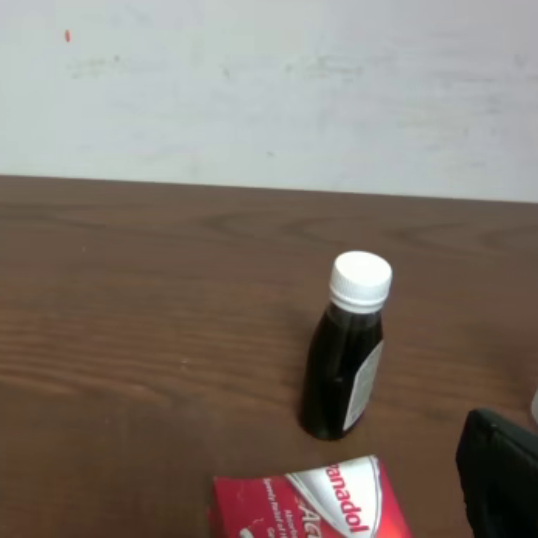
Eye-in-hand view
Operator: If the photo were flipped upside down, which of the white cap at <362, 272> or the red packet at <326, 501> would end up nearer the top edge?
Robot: the red packet
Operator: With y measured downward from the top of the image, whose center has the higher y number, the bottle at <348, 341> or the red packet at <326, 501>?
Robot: the red packet
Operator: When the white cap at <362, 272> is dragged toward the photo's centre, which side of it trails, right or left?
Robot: right
